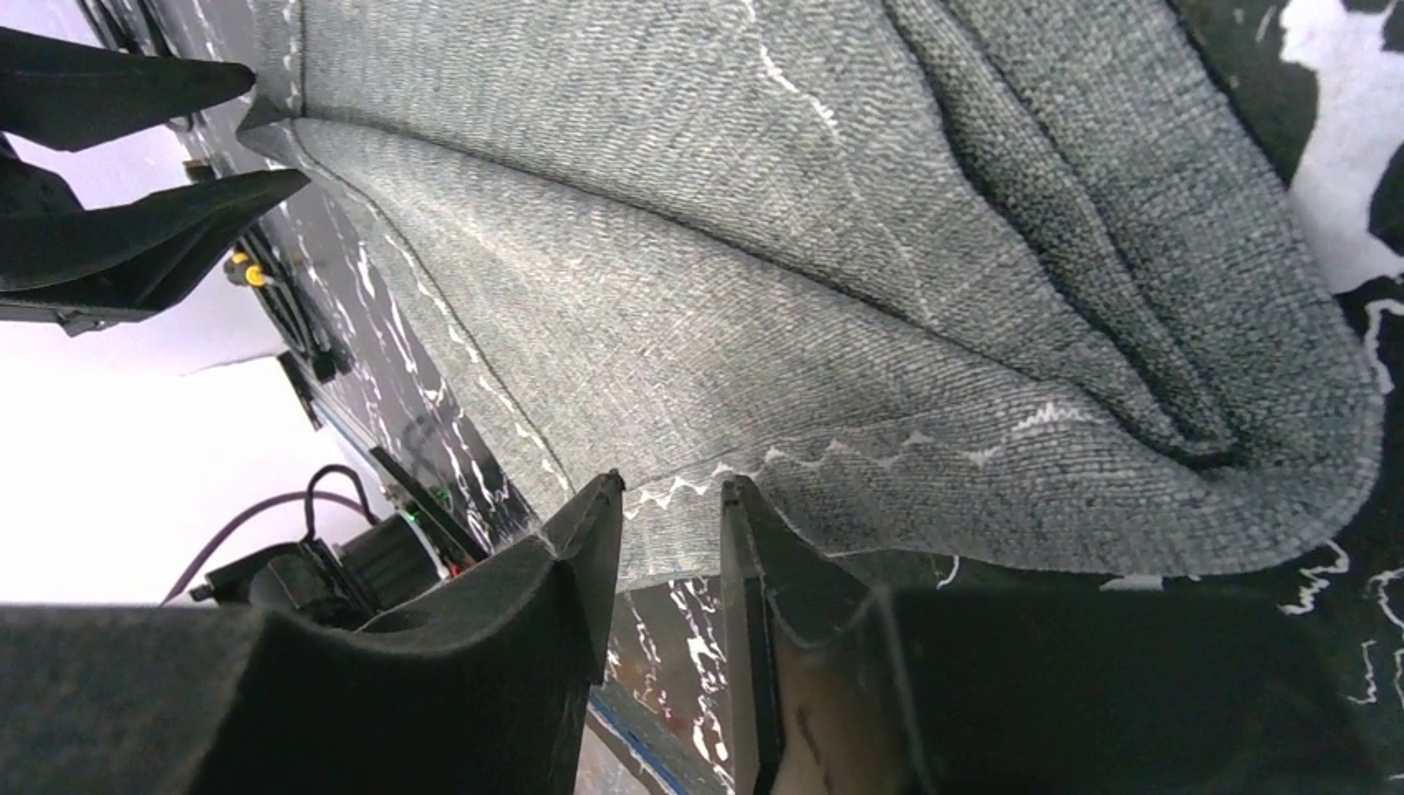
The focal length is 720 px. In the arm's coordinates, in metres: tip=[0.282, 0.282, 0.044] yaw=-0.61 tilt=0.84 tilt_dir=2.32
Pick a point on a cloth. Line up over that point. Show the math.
Cloth: pixel (860, 249)
Where the gripper would land: (741, 438)
Gap right in the image ≈ 0.020 m
Gap up in the image ≈ 0.055 m
Image right, in the arm's axes = (cos(yaw), sin(yaw)) = (cos(-0.61), sin(-0.61)) = (0.820, -0.573)
Image up, in the arm's axes = (-sin(yaw), cos(yaw)) = (0.573, 0.820)
Move = gap right × image right + gap up × image up = 0.020 × (0.820, -0.573) + 0.055 × (0.573, 0.820) = (0.048, 0.034) m
Target = tip + move = (0.282, 0.282) + (0.048, 0.034) = (0.330, 0.316) m
Distance to move = √(0.048² + 0.034²) = 0.059 m
Already lined up (within 0.02 m)? 0.059 ≥ 0.02, so no
